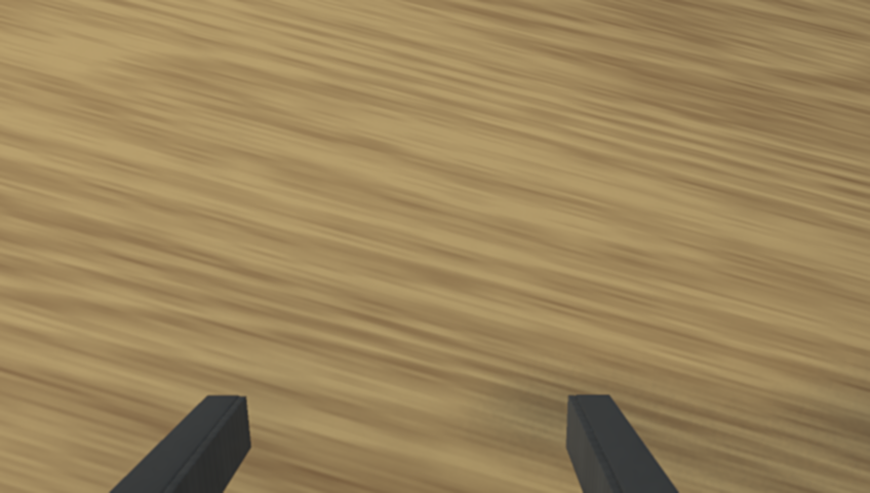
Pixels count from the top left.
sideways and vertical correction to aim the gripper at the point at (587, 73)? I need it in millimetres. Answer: 67 mm right and 88 mm up to line up with the point at (587, 73).
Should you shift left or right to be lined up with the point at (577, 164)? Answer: From what I can see, right.
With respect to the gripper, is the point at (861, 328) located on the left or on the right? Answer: Going by the photo, right.
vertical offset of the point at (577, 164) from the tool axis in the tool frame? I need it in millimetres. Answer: Approximately 51 mm up.
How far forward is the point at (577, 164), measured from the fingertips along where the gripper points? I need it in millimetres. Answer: 99 mm forward.
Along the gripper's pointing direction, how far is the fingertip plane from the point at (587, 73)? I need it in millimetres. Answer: Close to 126 mm.
